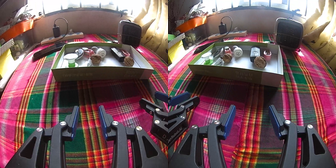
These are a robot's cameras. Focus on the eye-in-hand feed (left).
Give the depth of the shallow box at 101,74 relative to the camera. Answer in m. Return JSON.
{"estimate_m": 0.158}
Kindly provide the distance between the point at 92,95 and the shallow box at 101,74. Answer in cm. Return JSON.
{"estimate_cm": 4.8}
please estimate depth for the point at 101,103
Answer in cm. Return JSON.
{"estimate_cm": 13.4}
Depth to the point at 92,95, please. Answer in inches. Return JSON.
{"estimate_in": 5.7}
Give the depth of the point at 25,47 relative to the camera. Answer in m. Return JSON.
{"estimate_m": 0.396}
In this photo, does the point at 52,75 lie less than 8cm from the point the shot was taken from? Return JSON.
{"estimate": false}
